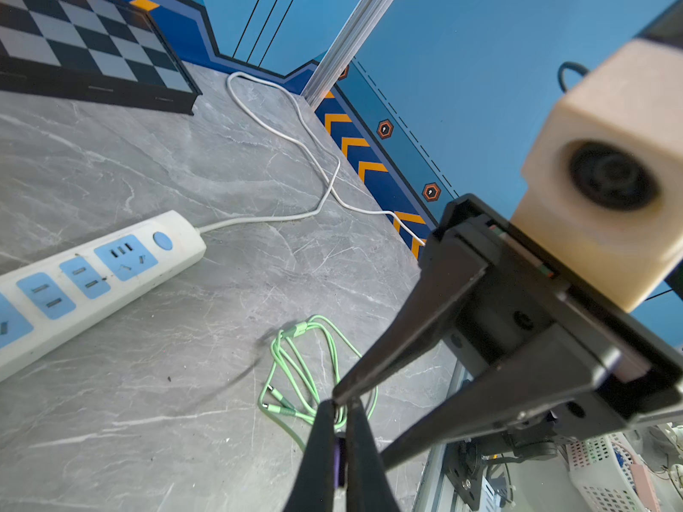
Straight-line range from the fingertips to the power strip: 225 millimeters.
